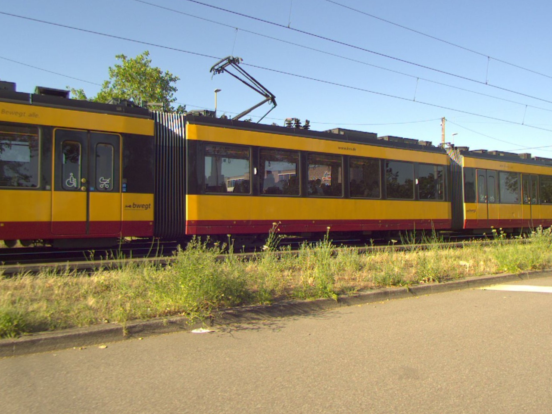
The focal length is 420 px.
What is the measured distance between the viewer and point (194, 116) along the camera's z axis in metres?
12.1

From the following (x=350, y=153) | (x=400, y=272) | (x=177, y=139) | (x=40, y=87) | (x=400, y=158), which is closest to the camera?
(x=400, y=272)

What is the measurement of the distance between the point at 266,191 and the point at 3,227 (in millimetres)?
6712

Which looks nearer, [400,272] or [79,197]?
[400,272]

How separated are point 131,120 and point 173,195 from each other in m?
2.06

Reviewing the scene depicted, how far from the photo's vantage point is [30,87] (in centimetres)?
925

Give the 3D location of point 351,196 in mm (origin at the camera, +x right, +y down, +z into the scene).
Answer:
(2494, -356, 14351)

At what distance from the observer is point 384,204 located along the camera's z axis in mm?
15227

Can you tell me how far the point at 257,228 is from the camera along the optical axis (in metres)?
12.2

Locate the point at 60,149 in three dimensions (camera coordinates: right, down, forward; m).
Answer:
(-5.97, -1.52, 11.32)

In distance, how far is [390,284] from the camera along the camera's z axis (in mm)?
6901

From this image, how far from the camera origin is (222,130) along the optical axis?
1162 cm

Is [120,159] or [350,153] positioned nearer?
[120,159]

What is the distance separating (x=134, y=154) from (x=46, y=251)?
3.61 meters

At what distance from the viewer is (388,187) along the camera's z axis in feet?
51.7

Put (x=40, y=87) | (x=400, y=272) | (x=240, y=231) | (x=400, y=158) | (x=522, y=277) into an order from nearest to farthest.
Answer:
(x=400, y=272) < (x=522, y=277) < (x=40, y=87) < (x=240, y=231) < (x=400, y=158)

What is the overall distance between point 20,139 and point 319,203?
8736 millimetres

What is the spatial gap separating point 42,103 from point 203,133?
157 inches

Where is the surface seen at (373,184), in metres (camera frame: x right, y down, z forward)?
(3.40, -0.78, 15.19)

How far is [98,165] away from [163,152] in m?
2.63

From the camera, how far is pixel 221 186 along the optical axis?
37.9 feet

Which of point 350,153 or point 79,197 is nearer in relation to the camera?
point 79,197

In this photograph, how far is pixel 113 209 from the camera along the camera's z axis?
9.84m
